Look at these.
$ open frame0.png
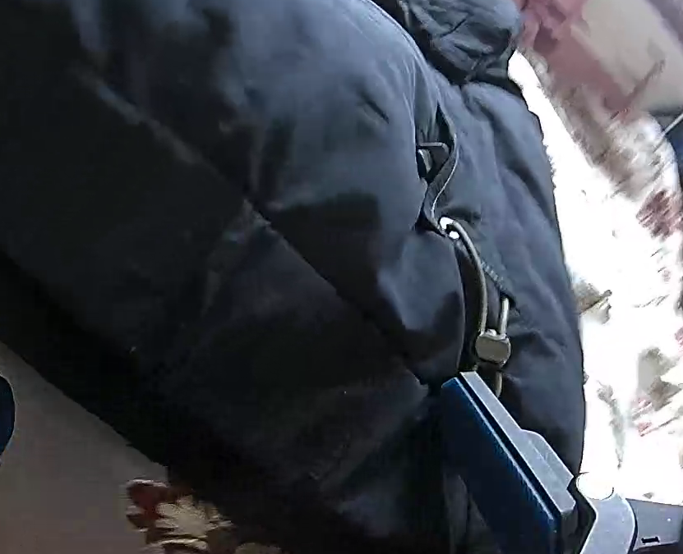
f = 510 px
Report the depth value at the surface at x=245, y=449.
It's about 94 mm away.
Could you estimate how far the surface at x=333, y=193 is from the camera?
109 mm or so.
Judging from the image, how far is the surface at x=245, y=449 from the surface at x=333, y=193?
That's roughly 57 mm.
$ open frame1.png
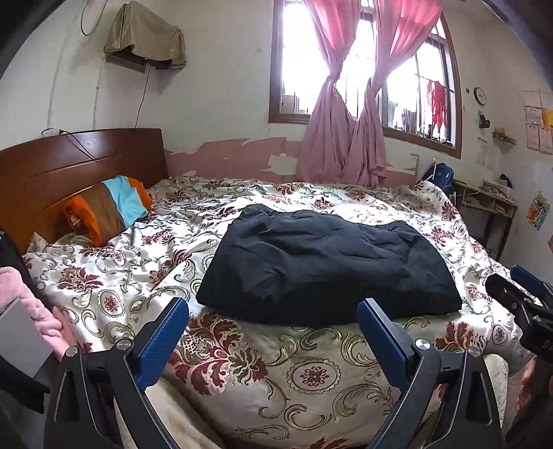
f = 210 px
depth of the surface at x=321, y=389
271 mm from the camera.
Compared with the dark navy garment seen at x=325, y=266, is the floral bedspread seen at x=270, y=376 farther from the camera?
no
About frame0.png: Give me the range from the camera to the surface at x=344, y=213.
111 mm or so.
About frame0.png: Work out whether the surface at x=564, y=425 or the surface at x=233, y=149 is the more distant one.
Looks like the surface at x=564, y=425.
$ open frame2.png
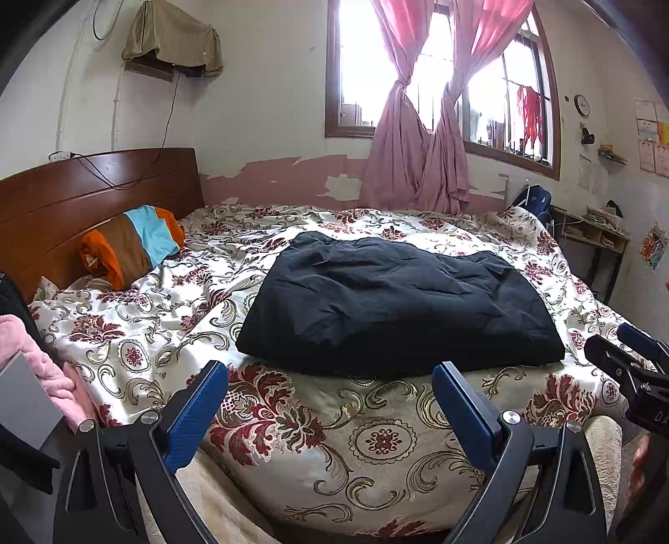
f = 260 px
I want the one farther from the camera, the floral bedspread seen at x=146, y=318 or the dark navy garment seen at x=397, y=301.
Farther: the floral bedspread
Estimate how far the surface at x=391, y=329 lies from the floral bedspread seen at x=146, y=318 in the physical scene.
Best guess: 573 mm.
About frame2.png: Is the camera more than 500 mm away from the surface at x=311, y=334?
no
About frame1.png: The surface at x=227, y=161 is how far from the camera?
1546 mm from the camera.
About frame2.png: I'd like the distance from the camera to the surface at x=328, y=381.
356 mm.
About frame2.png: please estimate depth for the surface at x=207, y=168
1461 mm from the camera.
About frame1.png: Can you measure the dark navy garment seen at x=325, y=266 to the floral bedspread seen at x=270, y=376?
I'd say 205 mm.
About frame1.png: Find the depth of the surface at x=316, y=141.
Close to 1391 mm.
